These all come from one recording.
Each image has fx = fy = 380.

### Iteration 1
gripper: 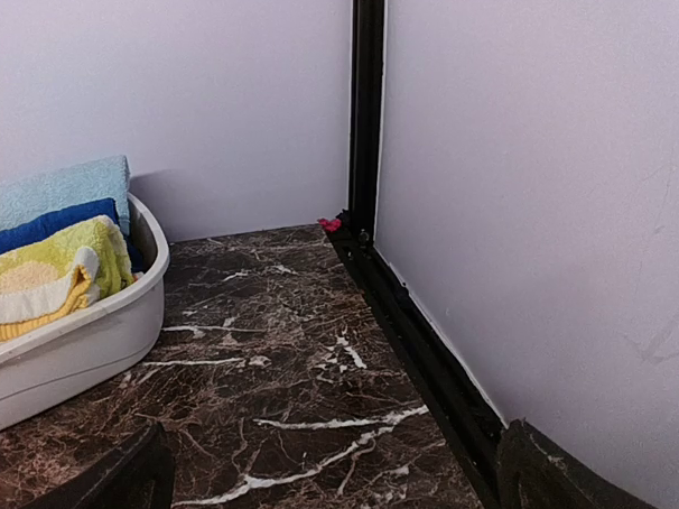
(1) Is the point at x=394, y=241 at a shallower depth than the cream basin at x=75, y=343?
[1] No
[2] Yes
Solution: [1] No
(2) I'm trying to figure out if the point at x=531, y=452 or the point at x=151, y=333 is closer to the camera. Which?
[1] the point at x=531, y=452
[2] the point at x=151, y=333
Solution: [1] the point at x=531, y=452
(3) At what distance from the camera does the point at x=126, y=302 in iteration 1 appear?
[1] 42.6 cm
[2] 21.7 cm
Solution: [2] 21.7 cm

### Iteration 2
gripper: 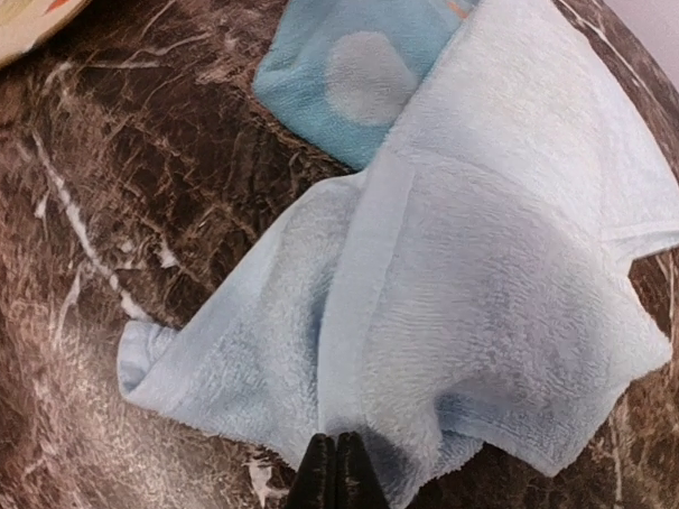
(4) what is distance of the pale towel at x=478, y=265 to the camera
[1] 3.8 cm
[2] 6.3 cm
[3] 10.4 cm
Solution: [3] 10.4 cm
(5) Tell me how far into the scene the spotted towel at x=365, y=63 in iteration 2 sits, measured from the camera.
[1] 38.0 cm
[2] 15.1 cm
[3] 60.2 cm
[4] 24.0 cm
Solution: [2] 15.1 cm
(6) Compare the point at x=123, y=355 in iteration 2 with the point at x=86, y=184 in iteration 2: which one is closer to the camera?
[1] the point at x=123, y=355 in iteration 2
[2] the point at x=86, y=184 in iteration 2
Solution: [1] the point at x=123, y=355 in iteration 2

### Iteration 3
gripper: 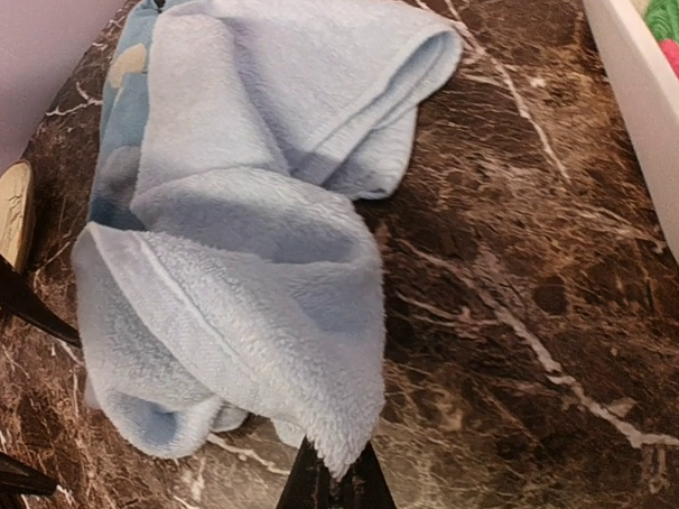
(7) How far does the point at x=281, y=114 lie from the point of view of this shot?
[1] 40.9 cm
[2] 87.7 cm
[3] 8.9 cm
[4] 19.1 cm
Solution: [4] 19.1 cm
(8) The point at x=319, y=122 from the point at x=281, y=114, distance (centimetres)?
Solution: 2.1 cm
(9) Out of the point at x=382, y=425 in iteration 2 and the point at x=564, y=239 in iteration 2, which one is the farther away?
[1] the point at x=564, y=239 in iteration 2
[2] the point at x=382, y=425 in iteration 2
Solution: [1] the point at x=564, y=239 in iteration 2
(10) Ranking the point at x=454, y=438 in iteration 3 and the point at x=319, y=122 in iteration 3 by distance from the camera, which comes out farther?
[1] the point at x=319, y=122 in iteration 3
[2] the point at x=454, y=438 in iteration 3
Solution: [1] the point at x=319, y=122 in iteration 3
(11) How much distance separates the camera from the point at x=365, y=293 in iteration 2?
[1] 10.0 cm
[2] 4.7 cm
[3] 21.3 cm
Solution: [1] 10.0 cm
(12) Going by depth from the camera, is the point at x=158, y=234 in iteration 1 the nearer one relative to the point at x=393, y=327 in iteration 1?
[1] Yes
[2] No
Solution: [1] Yes
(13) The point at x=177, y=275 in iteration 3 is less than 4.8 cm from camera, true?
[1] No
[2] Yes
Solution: [1] No
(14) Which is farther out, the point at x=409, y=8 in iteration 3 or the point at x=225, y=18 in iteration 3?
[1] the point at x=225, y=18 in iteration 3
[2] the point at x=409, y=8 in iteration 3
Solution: [1] the point at x=225, y=18 in iteration 3
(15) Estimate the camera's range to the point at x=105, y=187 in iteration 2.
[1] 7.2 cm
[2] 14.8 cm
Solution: [2] 14.8 cm
